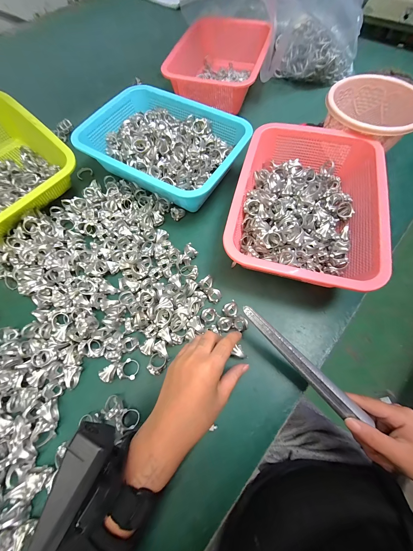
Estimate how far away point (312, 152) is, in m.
0.279
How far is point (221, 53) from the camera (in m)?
0.436
